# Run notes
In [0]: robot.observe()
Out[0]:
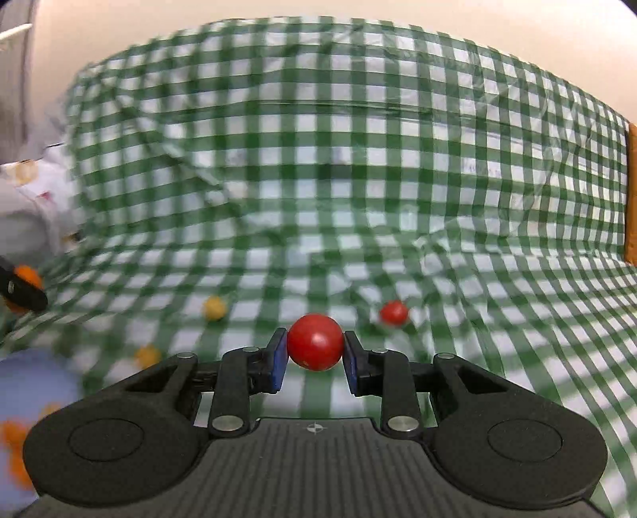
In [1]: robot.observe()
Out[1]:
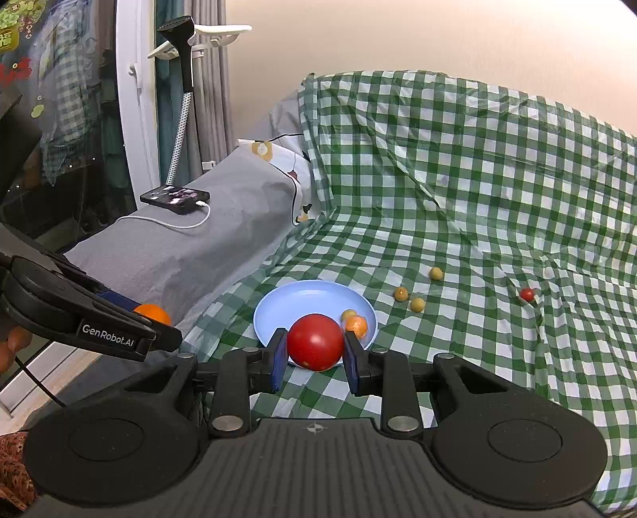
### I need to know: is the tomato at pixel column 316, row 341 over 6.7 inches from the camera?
nope

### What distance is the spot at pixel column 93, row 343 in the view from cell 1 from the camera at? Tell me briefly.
That's 4.2 inches.

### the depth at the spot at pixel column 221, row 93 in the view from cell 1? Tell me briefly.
Close to 39.9 inches.

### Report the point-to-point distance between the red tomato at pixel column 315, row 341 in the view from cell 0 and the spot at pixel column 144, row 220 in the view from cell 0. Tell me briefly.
Close to 19.6 inches.

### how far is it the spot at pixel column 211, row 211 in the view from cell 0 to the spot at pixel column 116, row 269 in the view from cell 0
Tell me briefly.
Approximately 7.6 inches.

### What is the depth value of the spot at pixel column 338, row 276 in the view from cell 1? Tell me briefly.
It's 22.6 inches away.

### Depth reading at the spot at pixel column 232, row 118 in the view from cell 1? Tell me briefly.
Its depth is about 44.0 inches.

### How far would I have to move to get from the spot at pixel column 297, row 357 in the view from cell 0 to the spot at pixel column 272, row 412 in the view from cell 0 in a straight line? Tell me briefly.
That's roughly 5.6 inches.

